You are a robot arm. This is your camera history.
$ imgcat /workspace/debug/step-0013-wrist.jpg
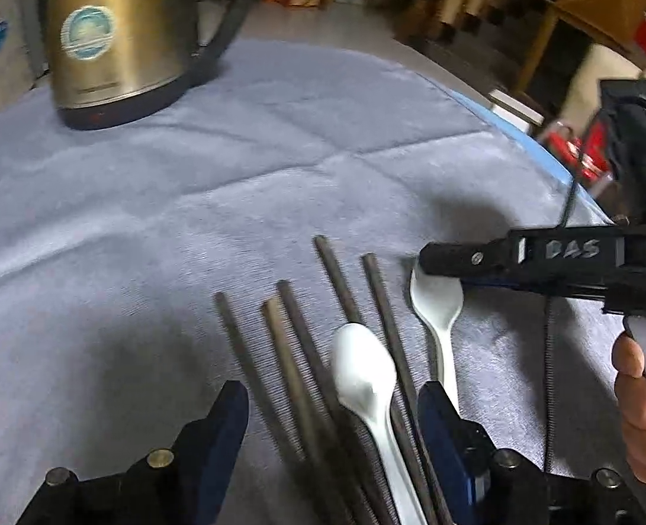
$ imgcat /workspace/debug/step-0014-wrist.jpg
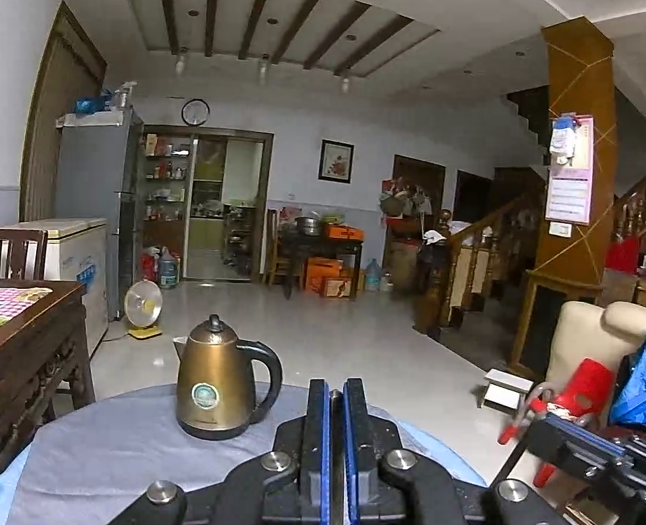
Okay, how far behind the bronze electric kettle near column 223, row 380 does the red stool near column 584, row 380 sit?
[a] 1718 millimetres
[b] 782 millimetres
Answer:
[b]
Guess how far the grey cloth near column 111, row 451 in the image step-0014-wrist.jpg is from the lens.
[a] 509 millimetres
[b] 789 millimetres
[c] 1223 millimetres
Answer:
[a]
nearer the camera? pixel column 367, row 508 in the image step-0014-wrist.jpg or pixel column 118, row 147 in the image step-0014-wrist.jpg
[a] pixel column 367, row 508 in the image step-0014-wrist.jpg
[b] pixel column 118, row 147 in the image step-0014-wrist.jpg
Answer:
[a]
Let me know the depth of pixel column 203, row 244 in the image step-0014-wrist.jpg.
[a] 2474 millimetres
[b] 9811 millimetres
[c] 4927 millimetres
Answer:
[c]
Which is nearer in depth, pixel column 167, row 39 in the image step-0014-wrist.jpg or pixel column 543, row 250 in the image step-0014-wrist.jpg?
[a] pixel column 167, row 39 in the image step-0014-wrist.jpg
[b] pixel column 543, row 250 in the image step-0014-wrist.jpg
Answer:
[b]
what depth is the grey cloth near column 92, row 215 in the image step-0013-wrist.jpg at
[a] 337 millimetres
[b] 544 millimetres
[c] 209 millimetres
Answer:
[c]
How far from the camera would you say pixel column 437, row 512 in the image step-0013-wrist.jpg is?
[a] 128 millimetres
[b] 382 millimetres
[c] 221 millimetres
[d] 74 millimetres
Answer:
[a]
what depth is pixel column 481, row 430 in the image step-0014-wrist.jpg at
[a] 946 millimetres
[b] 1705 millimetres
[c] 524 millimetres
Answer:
[b]
